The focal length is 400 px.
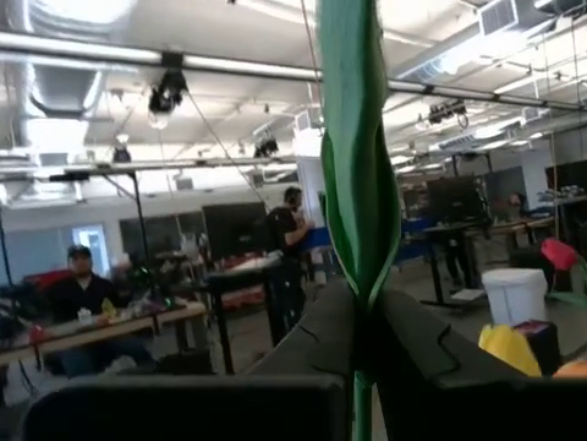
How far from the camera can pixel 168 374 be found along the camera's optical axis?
6.947ft

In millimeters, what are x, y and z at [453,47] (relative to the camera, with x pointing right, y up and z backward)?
(1497, 1624, -3599)

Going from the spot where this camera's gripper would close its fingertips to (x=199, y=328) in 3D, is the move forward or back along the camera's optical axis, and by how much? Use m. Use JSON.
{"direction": "forward", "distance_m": 2.536}

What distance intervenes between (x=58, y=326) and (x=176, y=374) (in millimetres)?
855

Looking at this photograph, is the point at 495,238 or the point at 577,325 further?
the point at 495,238

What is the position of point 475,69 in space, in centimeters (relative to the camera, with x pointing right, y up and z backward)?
(212.1, 176.4, -445.8)

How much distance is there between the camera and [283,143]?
5.568 metres

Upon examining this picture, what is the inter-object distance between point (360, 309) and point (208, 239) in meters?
2.980

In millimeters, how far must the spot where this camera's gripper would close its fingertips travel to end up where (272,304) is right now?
3375

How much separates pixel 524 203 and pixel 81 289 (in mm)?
4673

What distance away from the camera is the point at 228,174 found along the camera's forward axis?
5.334m

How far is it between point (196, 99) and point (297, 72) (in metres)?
2.137

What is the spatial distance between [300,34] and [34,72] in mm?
2151

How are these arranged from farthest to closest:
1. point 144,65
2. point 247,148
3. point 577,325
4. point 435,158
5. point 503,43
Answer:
point 247,148, point 435,158, point 503,43, point 577,325, point 144,65

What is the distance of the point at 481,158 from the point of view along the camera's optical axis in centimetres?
485.0

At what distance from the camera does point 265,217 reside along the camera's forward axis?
3.383 m

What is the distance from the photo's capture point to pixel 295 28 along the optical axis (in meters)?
3.430

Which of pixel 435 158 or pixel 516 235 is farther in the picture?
pixel 435 158

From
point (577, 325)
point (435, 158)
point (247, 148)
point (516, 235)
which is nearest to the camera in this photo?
point (577, 325)

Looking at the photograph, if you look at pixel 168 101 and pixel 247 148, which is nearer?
pixel 168 101

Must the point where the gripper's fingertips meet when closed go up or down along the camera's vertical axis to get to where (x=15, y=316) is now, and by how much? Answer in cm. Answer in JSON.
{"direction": "down", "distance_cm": 53.1}

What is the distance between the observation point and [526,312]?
8.630 feet

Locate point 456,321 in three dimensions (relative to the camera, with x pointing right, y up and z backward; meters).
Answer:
(1.557, -0.963, -3.644)

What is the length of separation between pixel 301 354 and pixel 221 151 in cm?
571.2

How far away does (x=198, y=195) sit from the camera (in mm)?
5036

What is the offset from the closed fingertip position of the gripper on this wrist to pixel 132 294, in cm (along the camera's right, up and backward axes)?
(-115.5, -50.7, -279.5)

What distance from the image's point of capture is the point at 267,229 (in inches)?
132.97
